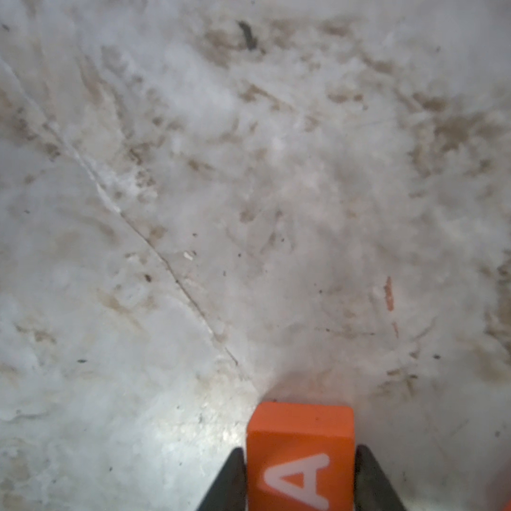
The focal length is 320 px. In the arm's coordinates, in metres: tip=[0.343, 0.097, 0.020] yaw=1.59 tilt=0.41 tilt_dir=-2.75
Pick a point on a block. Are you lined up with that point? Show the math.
Block: at (299, 437)
Spot straight below the gripper: (302, 463)
Gap right in the picture ≈ 0.000 m
Gap up in the picture ≈ 0.013 m
Picture right, in the arm's axes = (cos(yaw), sin(yaw)) = (cos(1.59), sin(1.59)) = (-0.019, 1.000)
Picture up, in the arm's axes = (-sin(yaw), cos(yaw)) = (-1.000, -0.019)
Move = gap right × picture right + gap up × picture up = 0.000 × (-0.019, 1.000) + 0.013 × (-1.000, -0.019) = (-0.013, 0.000) m
Goal = tip + move = (0.343, 0.097) + (-0.013, 0.000) = (0.330, 0.097) m
Length of the move = √((-0.013)² + 0.000²) = 0.013 m
Lined up (within 0.02 m)? 0.013 < 0.02, so yes
